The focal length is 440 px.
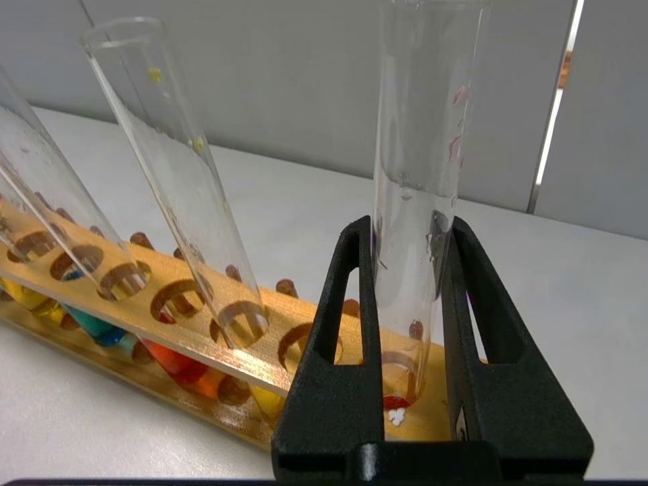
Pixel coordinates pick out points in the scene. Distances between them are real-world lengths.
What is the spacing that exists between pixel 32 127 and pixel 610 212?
31.0cm

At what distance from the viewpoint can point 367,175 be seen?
365 millimetres

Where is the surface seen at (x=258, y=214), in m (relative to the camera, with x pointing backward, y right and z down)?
(-0.353, -0.050, -0.022)

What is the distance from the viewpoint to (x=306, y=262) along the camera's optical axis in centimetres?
30.8

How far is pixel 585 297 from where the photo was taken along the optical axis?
252 mm

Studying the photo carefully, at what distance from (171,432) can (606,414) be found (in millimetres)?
221

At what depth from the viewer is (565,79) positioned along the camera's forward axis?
0.770 ft

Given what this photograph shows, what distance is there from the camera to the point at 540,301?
0.255 m

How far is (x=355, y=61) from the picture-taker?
296 millimetres

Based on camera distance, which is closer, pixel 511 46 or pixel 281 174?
pixel 511 46

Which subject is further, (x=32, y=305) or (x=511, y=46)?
(x=32, y=305)

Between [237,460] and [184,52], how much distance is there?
12.28 inches

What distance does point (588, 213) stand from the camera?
0.283 metres

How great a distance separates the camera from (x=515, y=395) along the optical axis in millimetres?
80

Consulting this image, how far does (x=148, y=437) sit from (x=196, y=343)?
10.3 centimetres

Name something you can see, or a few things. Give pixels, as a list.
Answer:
- tube [417,135]

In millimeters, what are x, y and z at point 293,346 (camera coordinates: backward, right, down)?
(-164, -11, 38)

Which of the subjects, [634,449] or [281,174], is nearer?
[634,449]
